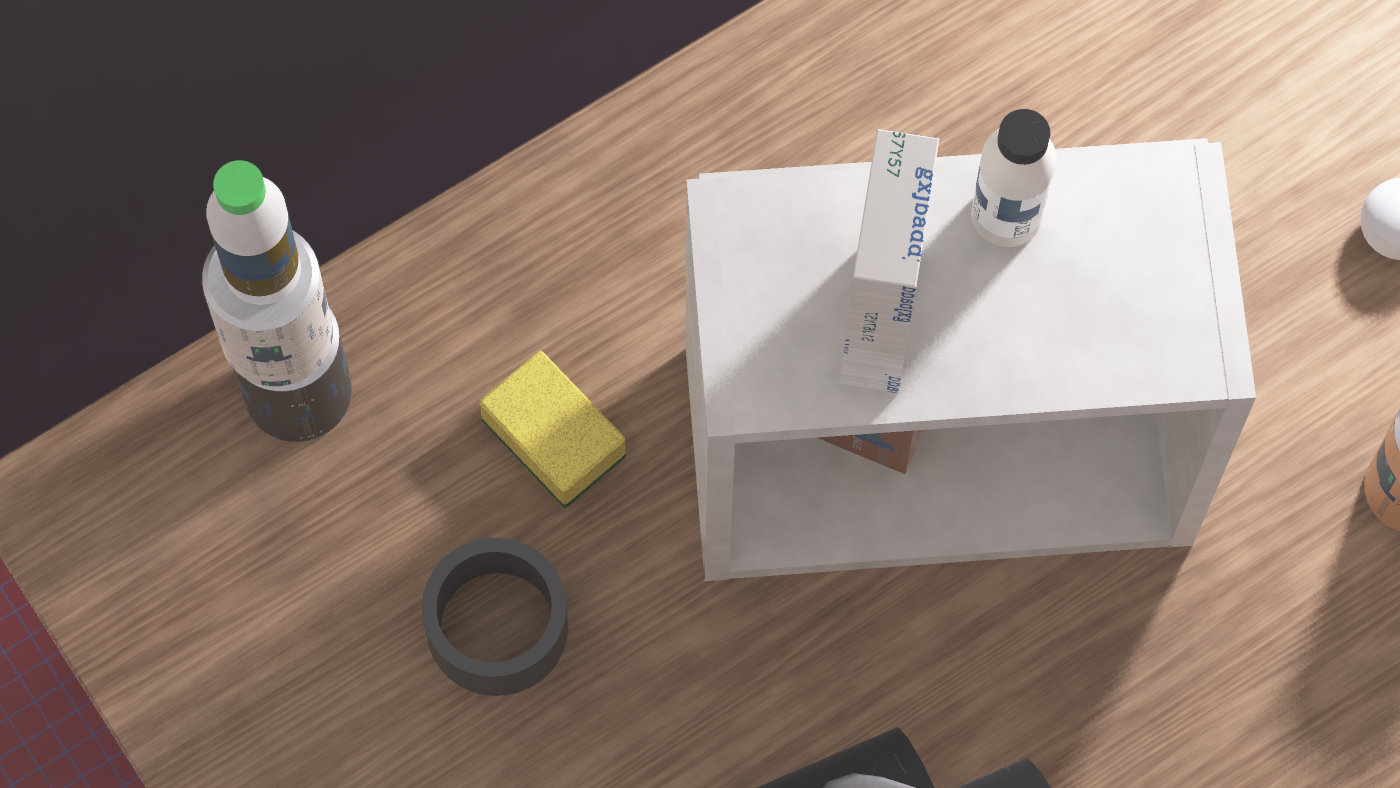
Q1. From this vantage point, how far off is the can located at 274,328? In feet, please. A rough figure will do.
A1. 8 feet

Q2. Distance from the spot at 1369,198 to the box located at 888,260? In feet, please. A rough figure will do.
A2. 2 feet

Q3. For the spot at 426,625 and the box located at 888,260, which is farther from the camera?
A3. the spot at 426,625

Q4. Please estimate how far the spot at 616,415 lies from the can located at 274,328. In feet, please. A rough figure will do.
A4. 1 foot

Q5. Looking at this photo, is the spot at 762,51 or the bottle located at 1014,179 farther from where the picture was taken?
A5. the spot at 762,51

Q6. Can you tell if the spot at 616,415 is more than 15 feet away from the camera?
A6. no

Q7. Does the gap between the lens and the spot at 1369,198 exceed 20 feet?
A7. no

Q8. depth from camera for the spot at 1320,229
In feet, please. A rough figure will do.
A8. 9 feet

